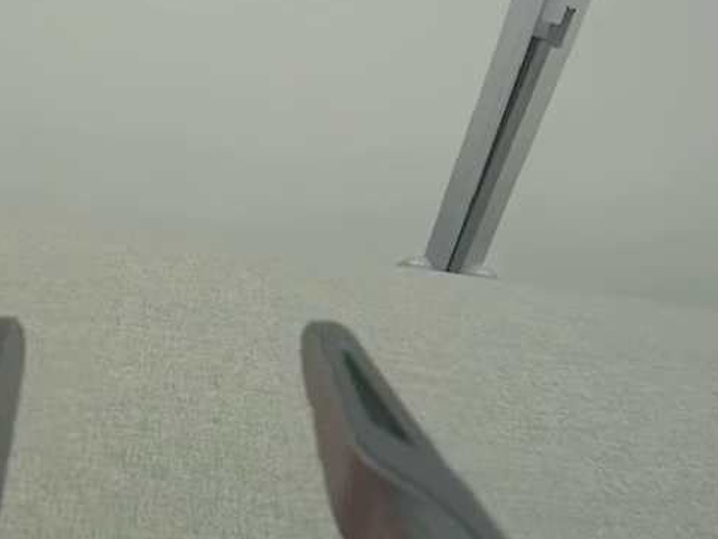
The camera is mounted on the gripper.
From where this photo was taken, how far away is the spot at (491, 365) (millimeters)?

About 375 mm.

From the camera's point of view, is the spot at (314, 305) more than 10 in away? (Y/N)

Y.

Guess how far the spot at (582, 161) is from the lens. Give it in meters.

About 0.781 m.

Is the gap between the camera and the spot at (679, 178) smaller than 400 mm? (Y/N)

N.

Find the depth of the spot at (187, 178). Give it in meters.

About 0.715 m.

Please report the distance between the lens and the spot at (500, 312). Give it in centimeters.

About 43.6 cm.

